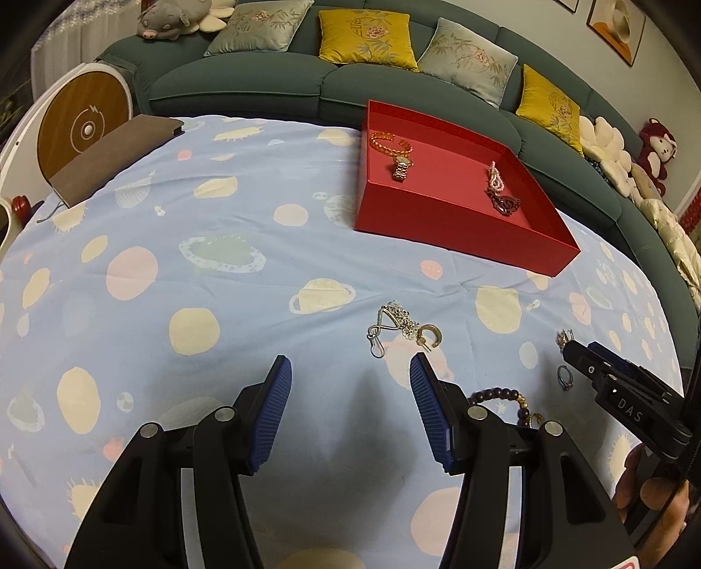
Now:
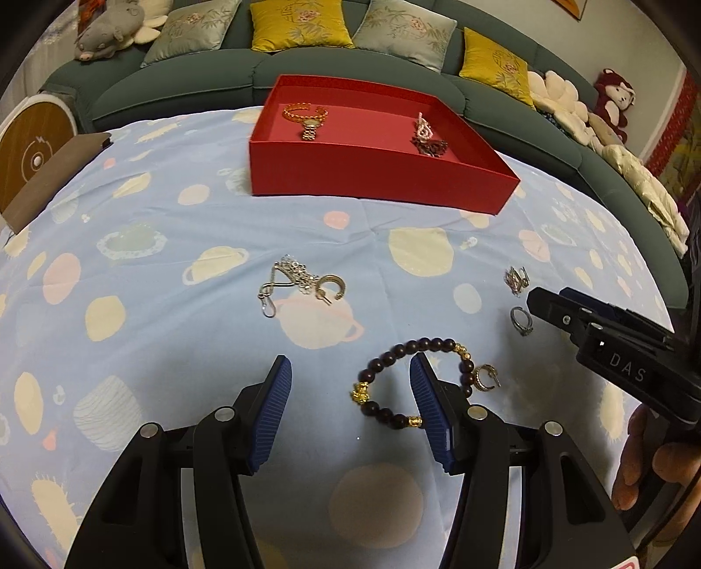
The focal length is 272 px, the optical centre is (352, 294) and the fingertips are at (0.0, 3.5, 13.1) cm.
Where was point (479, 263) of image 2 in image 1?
[539, 324]
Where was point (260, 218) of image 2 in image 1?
[362, 255]
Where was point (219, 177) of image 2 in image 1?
[315, 201]
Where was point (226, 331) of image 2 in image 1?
[336, 365]
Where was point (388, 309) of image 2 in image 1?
[472, 359]
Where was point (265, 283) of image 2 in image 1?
[373, 324]
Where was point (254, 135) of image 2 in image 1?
[356, 166]
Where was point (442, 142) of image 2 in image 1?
[515, 199]
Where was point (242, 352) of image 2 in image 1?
[350, 388]
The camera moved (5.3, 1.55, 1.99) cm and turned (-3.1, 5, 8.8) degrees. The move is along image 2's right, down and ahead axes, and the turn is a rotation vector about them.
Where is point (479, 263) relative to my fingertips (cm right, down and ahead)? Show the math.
Same point in image 1: (539, 324)
Lens distortion: too large to triangulate
Estimated depth ≈ 20.2 cm
Right of the camera ≈ 10.3 cm
Down from the camera ≈ -2.5 cm
Offset = (right, down, depth) - fingertips = (10.3, -2.5, 20.2) - (0.0, 3.5, 13.1) = (10.3, -6.0, 7.1) cm
If I closed now, would that point be between the fingertips? no
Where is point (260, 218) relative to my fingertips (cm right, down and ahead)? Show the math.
Same point in image 1: (362, 255)
Lens distortion: too large to triangulate
Estimated depth ≈ 18.9 cm
Right of the camera ≈ -6.8 cm
Down from the camera ≈ -5.7 cm
Offset = (right, down, depth) - fingertips = (-6.8, -5.7, 18.9) - (0.0, 3.5, 13.1) = (-6.8, -9.2, 5.8) cm
If I closed now, would that point be between the fingertips? no
